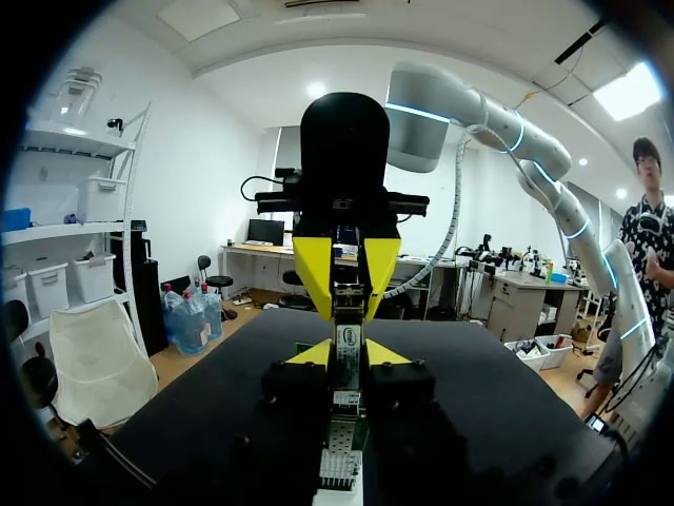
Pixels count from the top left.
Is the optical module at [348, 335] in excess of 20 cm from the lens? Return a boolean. false
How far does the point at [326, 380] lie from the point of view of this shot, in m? 0.084 m
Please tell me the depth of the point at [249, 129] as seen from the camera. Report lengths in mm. 2551 mm
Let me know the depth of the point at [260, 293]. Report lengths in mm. 3057 mm
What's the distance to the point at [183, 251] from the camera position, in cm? 185.1 cm
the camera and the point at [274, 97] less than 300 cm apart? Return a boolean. true
